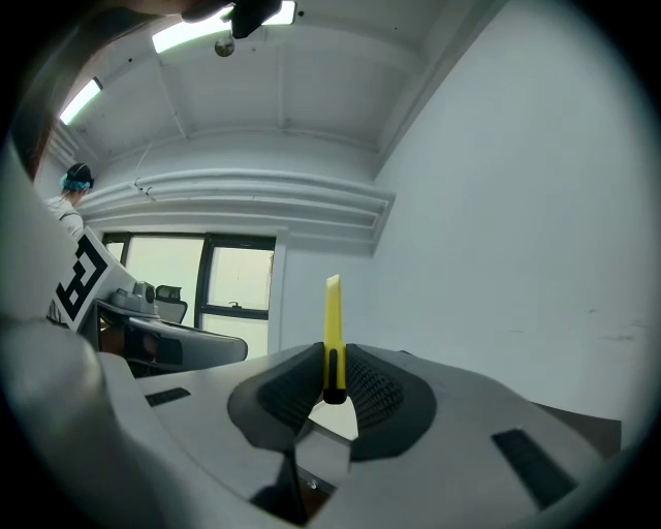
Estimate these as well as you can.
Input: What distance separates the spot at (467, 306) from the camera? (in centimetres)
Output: It's about 64 centimetres away.
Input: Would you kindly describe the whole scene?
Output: A gripper with dark, textured fingertips holds a slim yellow and black object upright in a white-walled room. To the left are a person wearing something dark on their head, a black-and-white marker, a chair and a dark-framed window. Pipes run along the far wall, and bright lights hang from the ceiling.
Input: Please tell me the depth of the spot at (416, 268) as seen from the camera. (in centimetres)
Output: I'd say 106 centimetres.
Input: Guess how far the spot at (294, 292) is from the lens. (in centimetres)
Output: Close to 161 centimetres.
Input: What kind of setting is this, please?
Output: An indoor room with white walls.
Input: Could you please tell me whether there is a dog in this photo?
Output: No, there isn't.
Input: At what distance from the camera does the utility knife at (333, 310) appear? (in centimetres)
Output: That's 12 centimetres.
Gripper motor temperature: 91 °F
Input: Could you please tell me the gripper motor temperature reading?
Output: The gripper motor temperature reads 91 °F.
